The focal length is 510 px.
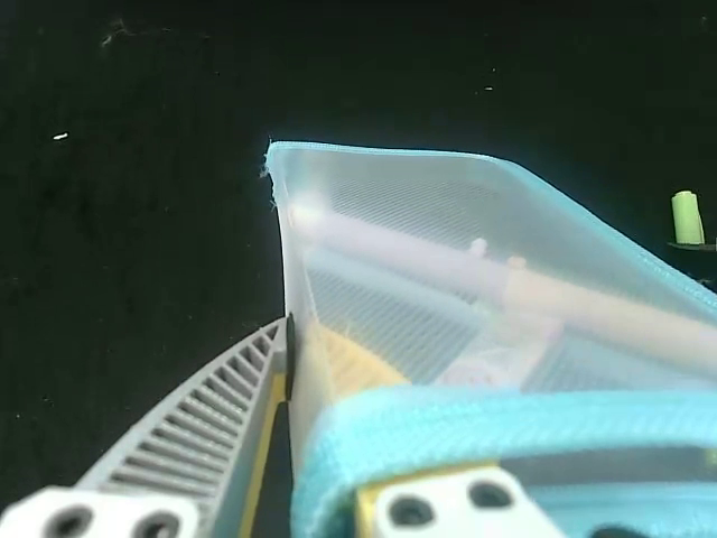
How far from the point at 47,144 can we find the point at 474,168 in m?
0.231

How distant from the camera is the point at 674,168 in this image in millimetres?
288

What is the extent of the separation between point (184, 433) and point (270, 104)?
9.02 inches

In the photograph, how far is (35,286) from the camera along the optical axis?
10.27 inches

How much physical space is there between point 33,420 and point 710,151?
388mm

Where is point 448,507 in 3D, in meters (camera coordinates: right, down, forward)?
(0.014, 0.034, 0.072)

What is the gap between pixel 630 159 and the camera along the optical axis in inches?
11.35

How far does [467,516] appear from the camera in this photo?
7.0 centimetres

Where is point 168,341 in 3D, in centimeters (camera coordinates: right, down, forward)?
(-8.9, 4.0, 25.7)

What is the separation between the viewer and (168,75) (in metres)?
0.290

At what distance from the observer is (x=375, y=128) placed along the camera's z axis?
28.7cm

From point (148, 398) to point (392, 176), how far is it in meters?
0.163

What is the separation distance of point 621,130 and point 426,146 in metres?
0.113

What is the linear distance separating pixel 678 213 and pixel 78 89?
340 millimetres

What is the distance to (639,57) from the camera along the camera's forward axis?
0.303 m

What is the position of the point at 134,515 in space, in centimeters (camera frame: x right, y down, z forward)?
(-2.9, 3.5, 7.0)

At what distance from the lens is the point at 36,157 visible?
0.276 m

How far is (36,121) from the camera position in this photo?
11.07 inches
